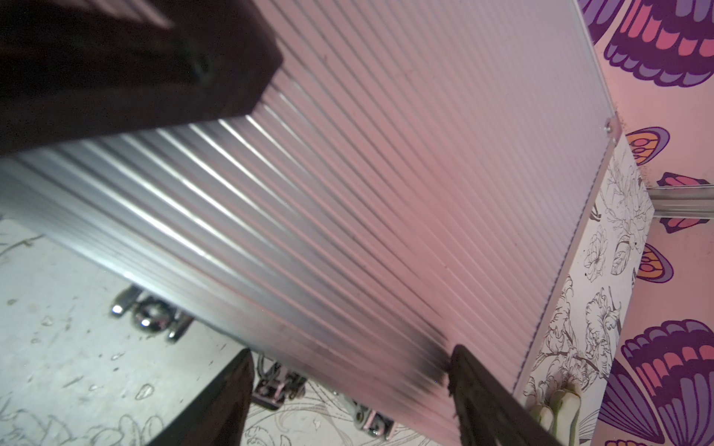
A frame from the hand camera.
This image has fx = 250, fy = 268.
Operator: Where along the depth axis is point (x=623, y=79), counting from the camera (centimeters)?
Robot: 31.6
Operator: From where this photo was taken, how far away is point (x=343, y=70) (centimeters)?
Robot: 7.7
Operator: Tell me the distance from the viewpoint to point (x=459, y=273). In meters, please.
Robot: 0.105
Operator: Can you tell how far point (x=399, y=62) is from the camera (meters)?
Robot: 0.086
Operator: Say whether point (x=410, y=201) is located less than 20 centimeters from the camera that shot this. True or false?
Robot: true
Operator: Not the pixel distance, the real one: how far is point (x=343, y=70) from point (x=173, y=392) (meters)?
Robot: 0.140
